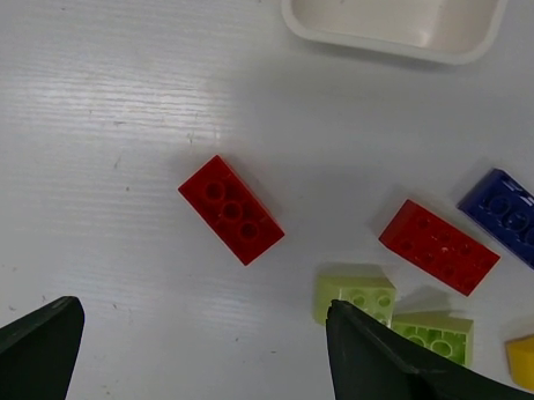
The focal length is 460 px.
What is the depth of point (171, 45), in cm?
26.6
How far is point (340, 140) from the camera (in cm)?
27.7
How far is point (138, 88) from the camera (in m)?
0.28
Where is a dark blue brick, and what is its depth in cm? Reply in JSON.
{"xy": [509, 213], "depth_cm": 27.5}
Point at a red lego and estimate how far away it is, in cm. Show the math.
Pixel: (216, 191)
Endpoints: (197, 171), (266, 250)
Size in the image = sqrt((266 - 197)^2 + (250 - 171)^2) = 105 px
Real size: about 6.4 cm
Distance = focal length * real size / size in the image = 460 * 6.4 / 105 = 28.0 cm
